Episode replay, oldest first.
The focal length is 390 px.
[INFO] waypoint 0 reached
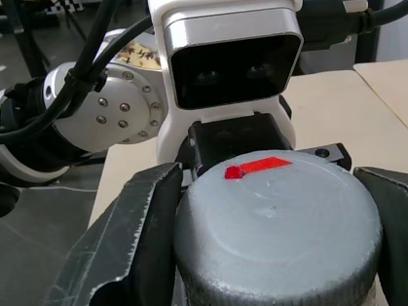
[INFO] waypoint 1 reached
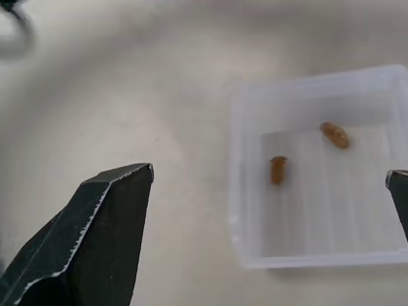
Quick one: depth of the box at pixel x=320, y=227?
22.2 centimetres

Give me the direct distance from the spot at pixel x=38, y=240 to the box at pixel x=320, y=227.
18.4 centimetres

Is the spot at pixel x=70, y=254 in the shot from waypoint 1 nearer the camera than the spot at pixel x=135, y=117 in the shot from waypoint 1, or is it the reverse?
the spot at pixel x=70, y=254 in the shot from waypoint 1

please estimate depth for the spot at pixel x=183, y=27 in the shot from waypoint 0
11.4 centimetres

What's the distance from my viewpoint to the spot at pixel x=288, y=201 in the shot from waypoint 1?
23.7 centimetres

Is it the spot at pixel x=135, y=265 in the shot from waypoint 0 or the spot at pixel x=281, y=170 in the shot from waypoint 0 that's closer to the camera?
the spot at pixel x=135, y=265 in the shot from waypoint 0

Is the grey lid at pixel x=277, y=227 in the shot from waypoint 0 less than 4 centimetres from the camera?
no

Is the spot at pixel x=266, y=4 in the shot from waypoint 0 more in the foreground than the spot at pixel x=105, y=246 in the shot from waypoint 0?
no

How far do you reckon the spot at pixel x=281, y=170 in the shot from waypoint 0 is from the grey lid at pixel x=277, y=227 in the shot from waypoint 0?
1.9 centimetres

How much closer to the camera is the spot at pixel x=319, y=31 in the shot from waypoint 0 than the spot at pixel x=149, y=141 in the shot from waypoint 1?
15.6 centimetres

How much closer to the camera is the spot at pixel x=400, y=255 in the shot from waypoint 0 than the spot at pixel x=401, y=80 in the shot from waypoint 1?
17.5 centimetres

